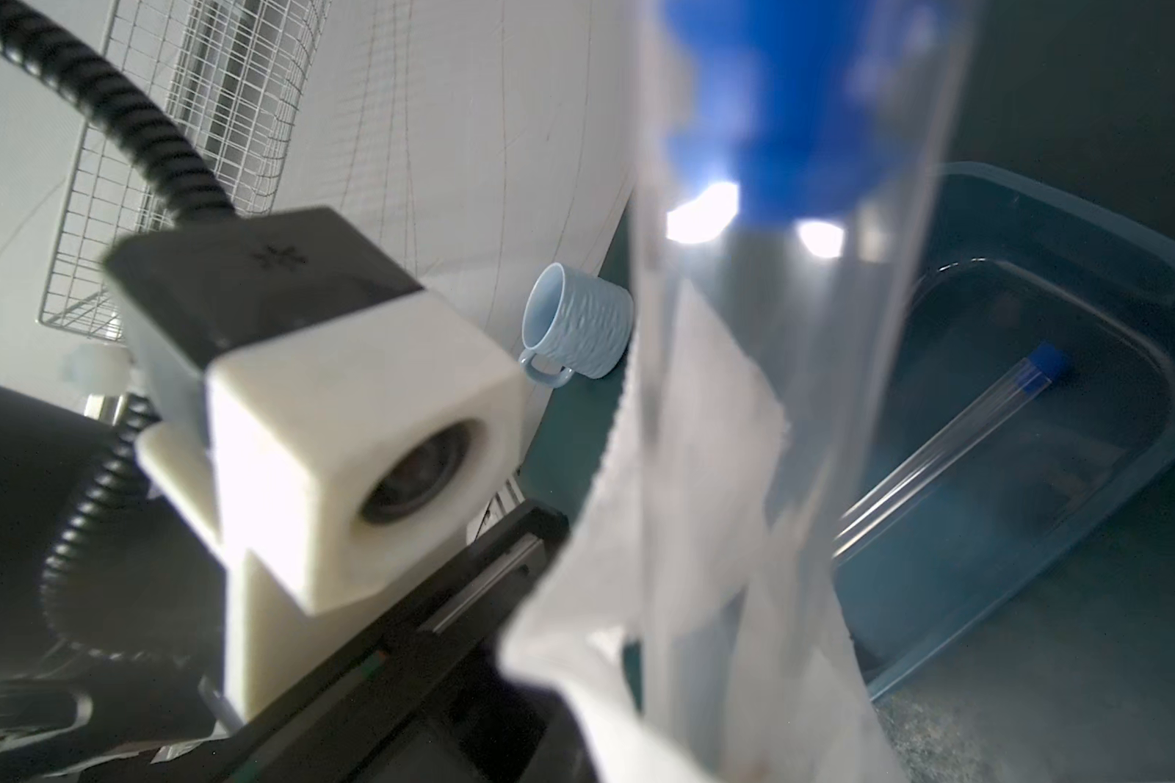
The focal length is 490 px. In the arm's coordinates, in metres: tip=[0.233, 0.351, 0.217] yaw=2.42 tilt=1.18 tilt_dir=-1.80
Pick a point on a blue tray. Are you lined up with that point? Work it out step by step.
Blue tray: pixel (1037, 269)
Where the gripper would land if lowered vertically: (1016, 687)
Offset right in the image ≈ 0.062 m
Offset up in the image ≈ 0.170 m
Image right, in the arm's axes = (cos(yaw), sin(yaw)) = (cos(2.42), sin(2.42)) = (-0.751, 0.661)
Image up, in the arm's axes = (-sin(yaw), cos(yaw)) = (-0.661, -0.751)
Move = offset right × image right + offset up × image up = 0.062 × (-0.751, 0.661) + 0.170 × (-0.661, -0.751) = (-0.159, -0.087) m
New position = tip + move = (0.233, 0.351) + (-0.159, -0.087) = (0.074, 0.264) m
Length of the move = √((-0.159)² + (-0.087)²) = 0.181 m
Lined up (within 0.02 m)? 0.181 ≥ 0.02, so no
